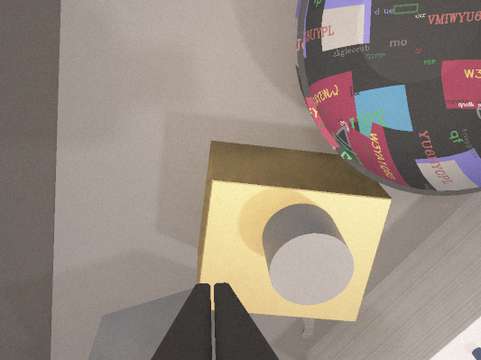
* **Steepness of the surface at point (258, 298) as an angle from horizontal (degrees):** 0
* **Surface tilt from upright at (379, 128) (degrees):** 42
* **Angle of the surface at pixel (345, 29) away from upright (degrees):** 57
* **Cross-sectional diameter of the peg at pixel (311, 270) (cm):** 3
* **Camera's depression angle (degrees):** 67
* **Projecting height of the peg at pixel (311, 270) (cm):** 3
